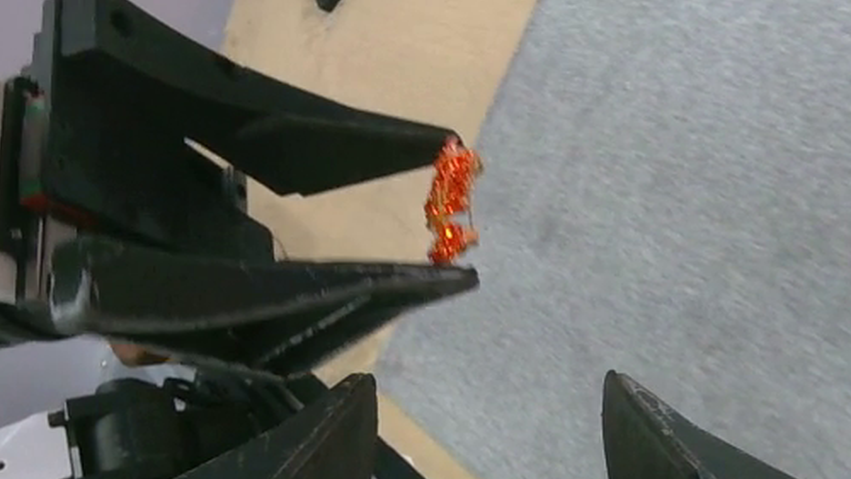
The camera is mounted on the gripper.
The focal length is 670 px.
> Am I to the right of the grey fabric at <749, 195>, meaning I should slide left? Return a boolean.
false
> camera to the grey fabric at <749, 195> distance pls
about 33 cm
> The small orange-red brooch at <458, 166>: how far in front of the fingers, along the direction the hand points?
about 9 cm
